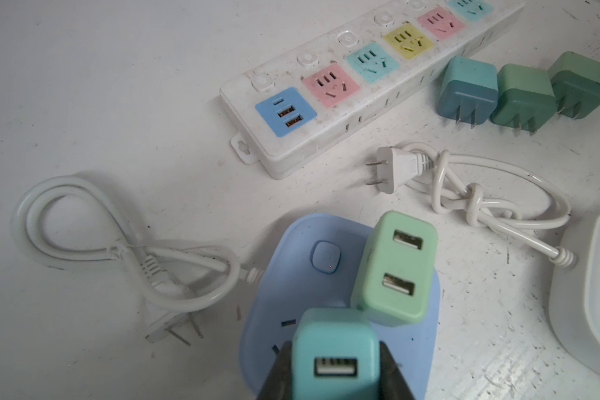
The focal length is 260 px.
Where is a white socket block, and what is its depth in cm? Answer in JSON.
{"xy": [284, 154], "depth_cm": 17.7}
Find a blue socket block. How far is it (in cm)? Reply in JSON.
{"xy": [284, 110], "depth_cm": 19.3}
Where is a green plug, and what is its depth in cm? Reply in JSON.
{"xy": [578, 74], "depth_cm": 22.5}
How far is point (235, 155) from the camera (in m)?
0.208
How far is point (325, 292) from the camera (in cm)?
14.2
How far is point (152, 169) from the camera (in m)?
0.200
